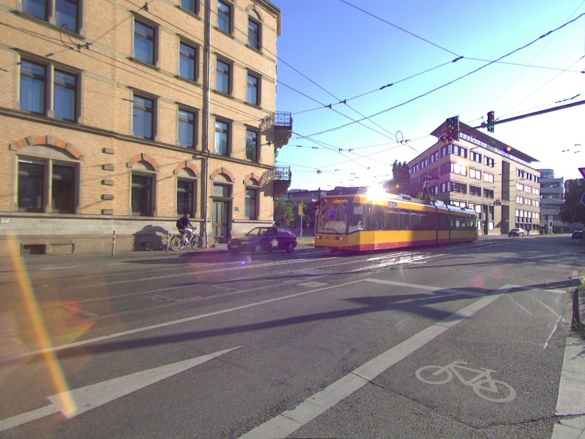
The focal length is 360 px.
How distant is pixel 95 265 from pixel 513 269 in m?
13.8

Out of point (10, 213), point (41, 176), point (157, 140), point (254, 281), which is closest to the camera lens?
point (254, 281)

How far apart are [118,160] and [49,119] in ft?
9.47

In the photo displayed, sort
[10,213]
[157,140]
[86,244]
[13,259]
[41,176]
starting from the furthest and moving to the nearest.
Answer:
[157,140] → [86,244] → [41,176] → [10,213] → [13,259]

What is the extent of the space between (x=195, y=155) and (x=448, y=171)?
196 feet

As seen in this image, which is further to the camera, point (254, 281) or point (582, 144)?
point (582, 144)

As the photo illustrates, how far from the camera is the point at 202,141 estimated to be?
20.0 metres

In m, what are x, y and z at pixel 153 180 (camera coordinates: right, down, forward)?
(-6.66, -1.82, 17.79)

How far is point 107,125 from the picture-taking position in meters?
16.0

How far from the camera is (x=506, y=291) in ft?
26.2

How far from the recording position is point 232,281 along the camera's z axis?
8974mm

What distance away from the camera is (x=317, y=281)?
345 inches

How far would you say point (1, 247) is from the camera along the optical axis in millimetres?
13189

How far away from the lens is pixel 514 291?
801 centimetres

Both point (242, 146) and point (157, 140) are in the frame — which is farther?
point (242, 146)

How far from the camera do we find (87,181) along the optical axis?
15.4 metres

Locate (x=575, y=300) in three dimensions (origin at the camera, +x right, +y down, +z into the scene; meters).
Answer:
(5.51, 1.52, 6.70)

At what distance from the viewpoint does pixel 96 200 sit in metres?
15.6

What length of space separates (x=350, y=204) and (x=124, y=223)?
1053cm

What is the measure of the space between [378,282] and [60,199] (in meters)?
13.6

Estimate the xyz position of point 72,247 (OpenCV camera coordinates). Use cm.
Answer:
(-875, 109, 1488)

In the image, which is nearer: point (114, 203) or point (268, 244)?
point (114, 203)

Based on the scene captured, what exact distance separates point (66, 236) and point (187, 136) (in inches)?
457
